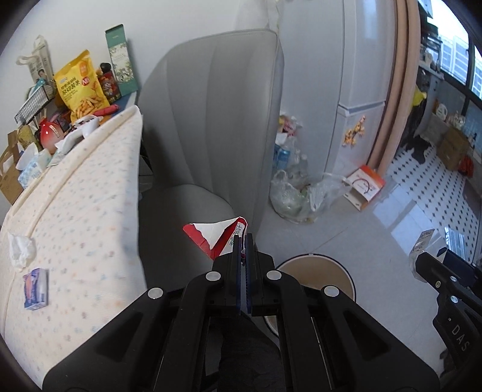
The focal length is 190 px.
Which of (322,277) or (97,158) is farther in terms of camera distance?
(322,277)

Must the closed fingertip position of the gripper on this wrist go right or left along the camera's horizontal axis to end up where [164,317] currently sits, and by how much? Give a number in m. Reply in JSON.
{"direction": "left", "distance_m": 0.030}

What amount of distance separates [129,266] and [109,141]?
1.012 ft

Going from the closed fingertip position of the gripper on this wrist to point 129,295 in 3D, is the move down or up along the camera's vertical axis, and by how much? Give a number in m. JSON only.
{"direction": "down", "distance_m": 0.060}

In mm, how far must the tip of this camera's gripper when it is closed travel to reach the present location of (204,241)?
30

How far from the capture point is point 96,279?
0.424ft

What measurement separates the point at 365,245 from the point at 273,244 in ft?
1.713

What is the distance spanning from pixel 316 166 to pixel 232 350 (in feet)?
3.109

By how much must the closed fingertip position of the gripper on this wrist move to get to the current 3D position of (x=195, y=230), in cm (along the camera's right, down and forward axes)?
(-3.8, -0.4, 1.9)

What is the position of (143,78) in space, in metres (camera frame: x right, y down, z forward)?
(-0.467, -0.547, 0.674)

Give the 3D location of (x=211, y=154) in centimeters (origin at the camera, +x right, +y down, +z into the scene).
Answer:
(-7.8, -10.6, 49.0)

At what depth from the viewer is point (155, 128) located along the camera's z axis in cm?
50.9

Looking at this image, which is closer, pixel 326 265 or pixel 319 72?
pixel 326 265

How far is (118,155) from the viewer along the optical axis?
27.4cm

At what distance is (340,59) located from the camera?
49.8 cm

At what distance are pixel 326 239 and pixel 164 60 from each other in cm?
103.9

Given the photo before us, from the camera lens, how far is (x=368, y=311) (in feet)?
1.929

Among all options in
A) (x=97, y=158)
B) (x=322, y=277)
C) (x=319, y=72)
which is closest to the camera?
(x=97, y=158)

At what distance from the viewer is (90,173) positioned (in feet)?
0.824

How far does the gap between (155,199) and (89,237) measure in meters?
0.448

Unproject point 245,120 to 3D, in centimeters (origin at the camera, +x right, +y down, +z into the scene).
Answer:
(0.8, -12.8, 31.0)

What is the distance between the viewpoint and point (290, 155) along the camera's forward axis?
903 millimetres

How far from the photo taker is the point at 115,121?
34.9 centimetres

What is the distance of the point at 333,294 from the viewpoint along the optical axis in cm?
6.2

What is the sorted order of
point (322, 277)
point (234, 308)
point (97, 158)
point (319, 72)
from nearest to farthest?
point (234, 308) < point (97, 158) < point (322, 277) < point (319, 72)

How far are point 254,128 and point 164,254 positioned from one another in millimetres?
399
